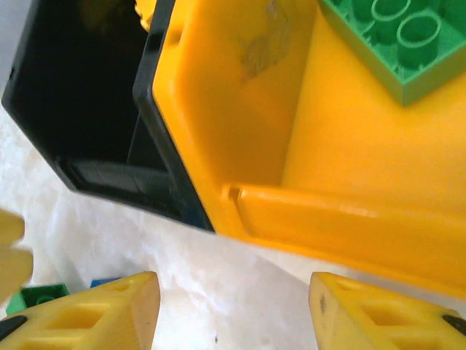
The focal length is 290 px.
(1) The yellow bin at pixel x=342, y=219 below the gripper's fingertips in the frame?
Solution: No.
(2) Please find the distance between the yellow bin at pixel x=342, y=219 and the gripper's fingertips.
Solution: 4.0 cm.
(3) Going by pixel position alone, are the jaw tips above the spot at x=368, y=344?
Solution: Yes.
